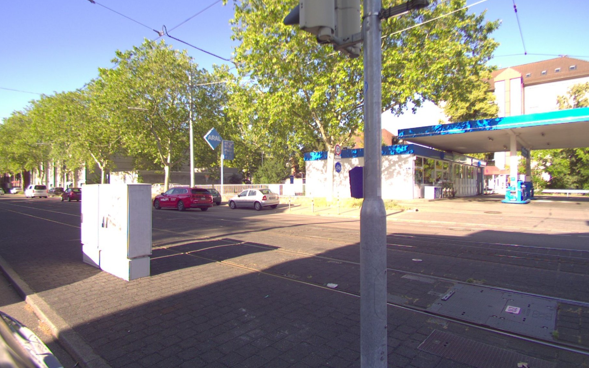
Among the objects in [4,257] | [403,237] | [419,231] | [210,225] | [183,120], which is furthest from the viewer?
[183,120]

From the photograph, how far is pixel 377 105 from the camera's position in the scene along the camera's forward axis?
1.97 m

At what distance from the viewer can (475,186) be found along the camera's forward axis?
38.2m

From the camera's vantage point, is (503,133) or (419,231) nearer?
(419,231)

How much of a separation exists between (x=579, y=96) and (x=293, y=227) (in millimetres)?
52769

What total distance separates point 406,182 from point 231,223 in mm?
15349

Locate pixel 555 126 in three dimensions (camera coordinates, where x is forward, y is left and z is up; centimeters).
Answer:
(1937, -1540, 329)

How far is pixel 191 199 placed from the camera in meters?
18.2

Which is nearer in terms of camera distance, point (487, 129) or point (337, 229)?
point (337, 229)

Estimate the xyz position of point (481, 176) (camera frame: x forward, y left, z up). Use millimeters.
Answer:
(41469, -23689, 960)

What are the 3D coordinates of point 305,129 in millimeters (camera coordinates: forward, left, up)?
(25459, -888, 4170)

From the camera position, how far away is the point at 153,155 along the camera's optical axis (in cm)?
3588

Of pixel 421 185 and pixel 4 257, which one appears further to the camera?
pixel 421 185

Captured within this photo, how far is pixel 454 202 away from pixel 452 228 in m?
12.6

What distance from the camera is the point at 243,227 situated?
10614 mm

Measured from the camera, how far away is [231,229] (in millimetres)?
10278

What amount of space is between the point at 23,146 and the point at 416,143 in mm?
64754

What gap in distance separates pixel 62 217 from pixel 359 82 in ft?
58.0

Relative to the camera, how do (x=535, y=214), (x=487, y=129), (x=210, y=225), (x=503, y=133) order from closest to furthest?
(x=210, y=225) < (x=535, y=214) < (x=487, y=129) < (x=503, y=133)

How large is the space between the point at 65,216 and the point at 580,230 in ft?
70.6

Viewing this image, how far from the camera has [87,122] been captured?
1617 inches

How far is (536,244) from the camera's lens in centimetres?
737

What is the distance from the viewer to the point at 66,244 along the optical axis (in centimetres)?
768
